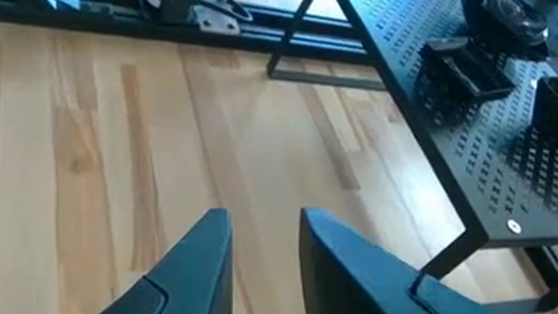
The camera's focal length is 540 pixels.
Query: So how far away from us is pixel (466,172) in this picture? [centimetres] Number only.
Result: 39
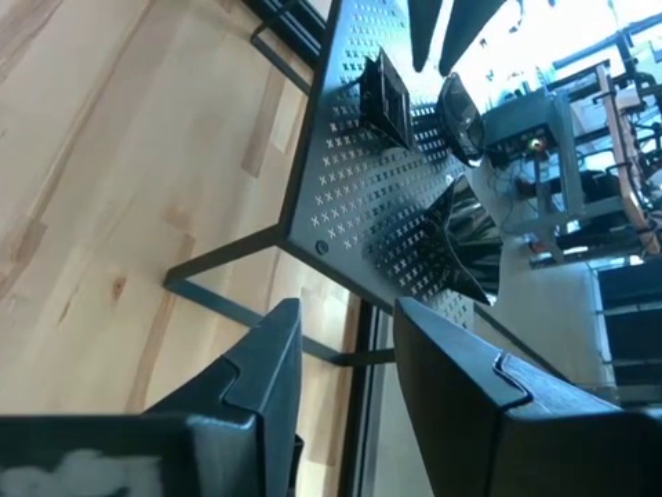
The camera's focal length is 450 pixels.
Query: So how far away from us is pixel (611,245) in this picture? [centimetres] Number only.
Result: 330
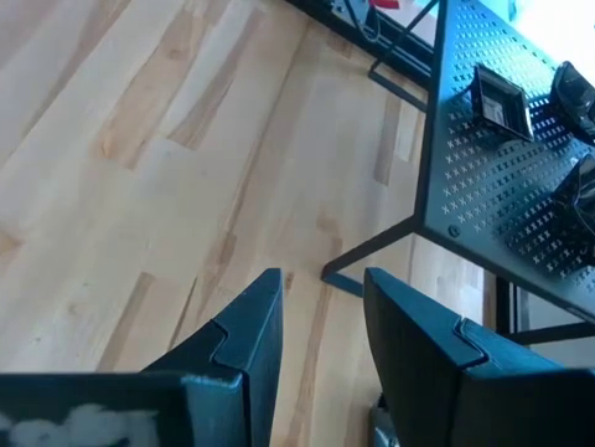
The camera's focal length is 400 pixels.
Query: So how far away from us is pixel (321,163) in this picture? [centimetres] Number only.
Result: 46
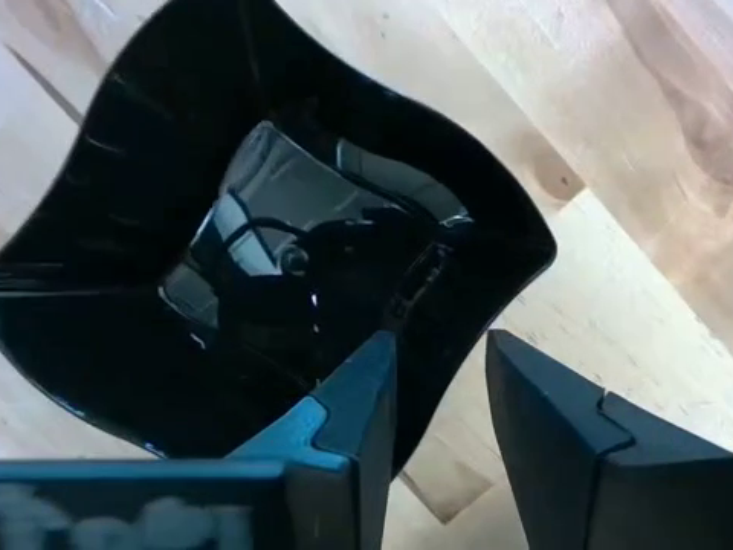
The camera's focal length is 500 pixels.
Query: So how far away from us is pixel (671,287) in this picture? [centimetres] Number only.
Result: 12
